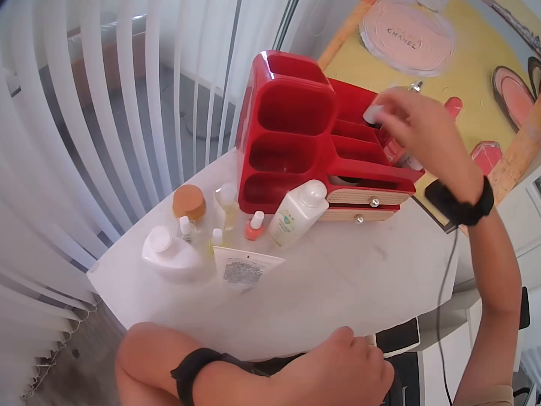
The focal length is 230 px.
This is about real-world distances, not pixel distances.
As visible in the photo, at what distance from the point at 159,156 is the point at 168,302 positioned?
587mm

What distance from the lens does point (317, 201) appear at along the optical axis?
1.002ft

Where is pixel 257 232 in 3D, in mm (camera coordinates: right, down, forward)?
(-23, 51, 398)

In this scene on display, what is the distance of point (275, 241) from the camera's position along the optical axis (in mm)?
399

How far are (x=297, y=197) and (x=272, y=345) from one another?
0.238 meters

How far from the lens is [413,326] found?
54.3 cm

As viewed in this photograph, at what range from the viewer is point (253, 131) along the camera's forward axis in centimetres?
31.8

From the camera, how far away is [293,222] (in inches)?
13.03

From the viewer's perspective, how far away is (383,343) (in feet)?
1.653

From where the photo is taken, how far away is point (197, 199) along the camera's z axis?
356 mm

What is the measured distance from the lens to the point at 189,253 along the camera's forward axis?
0.248 m

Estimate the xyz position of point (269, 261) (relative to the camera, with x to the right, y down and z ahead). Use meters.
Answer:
(-0.001, 0.062, 0.241)

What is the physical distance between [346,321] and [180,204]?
362 millimetres

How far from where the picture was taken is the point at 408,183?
42.2 centimetres

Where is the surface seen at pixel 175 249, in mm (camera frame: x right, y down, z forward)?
(-107, 50, 238)
